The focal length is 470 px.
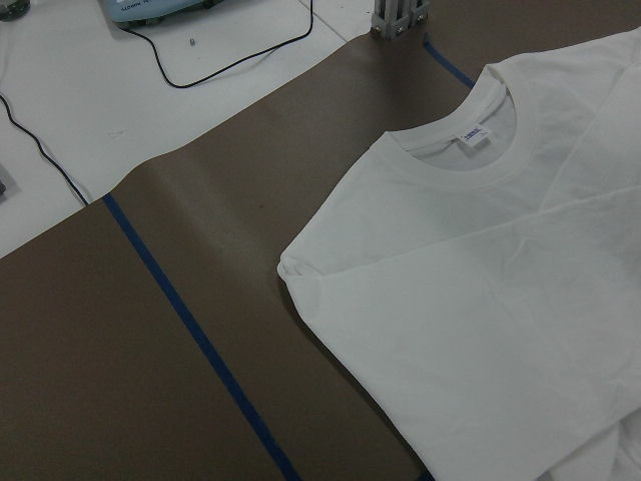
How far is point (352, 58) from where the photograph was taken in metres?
0.554

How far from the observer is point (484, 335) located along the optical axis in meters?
0.406

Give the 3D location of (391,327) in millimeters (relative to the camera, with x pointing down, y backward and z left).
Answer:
(75, -414, -62)

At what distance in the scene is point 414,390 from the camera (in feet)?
1.276

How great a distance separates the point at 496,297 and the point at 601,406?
4.59 inches

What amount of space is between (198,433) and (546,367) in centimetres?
29.5

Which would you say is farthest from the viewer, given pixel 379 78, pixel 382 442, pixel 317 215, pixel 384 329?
pixel 379 78

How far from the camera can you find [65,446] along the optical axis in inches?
15.22

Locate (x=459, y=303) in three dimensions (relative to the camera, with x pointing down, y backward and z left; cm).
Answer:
(5.4, -42.1, -12.5)

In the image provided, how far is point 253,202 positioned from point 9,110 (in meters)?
0.470

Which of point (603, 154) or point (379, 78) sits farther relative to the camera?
point (379, 78)

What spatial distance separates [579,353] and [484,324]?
0.080 m

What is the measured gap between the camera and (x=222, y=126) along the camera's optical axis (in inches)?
20.48

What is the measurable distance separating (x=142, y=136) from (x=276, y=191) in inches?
11.19

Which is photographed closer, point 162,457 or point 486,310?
point 162,457

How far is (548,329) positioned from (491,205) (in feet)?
0.424

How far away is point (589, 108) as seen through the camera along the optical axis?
0.507 metres

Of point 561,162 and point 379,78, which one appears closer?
point 561,162

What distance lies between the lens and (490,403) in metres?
0.380

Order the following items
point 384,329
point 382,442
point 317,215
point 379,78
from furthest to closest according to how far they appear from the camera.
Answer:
point 379,78 → point 317,215 → point 384,329 → point 382,442

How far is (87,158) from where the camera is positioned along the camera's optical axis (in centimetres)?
64.2

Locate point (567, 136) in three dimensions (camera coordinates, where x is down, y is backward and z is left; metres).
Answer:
(-0.113, -0.493, -0.261)

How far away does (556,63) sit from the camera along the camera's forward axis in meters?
0.536
